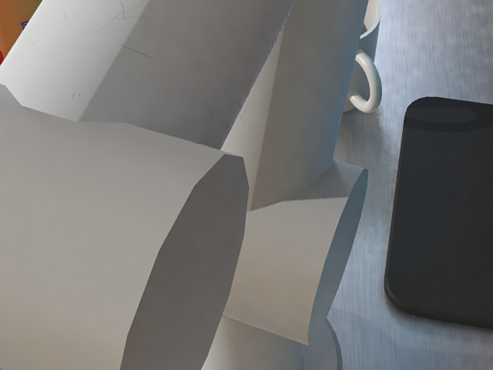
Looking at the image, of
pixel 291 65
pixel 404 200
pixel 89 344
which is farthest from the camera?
pixel 404 200

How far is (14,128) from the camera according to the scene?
0.268 metres

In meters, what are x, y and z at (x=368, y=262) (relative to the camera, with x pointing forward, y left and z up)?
(0.747, -0.096, -0.061)

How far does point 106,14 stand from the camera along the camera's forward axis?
0.964 ft

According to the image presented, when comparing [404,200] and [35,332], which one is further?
[404,200]

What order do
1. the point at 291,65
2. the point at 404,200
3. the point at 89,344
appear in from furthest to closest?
the point at 404,200, the point at 291,65, the point at 89,344

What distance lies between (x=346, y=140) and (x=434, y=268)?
0.488 ft

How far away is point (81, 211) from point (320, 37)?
0.704ft

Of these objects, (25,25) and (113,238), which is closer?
(113,238)

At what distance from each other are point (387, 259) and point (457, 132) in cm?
14.5

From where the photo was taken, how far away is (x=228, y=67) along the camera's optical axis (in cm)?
30.8

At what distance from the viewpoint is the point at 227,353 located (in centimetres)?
57.2

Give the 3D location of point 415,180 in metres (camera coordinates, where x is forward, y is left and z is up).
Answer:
(0.783, -0.140, 0.004)

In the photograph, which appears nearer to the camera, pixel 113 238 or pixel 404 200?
pixel 113 238

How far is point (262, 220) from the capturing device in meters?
0.476

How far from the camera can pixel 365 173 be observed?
51.5 centimetres

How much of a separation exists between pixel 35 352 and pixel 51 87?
0.081 meters

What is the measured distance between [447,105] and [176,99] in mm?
575

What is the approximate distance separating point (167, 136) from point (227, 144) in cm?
18.7

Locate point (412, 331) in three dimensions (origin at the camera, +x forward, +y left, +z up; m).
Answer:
(0.710, -0.125, -0.110)

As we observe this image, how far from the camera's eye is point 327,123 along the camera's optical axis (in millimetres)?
467

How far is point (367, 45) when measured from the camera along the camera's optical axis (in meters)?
0.789

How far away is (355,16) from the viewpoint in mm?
445
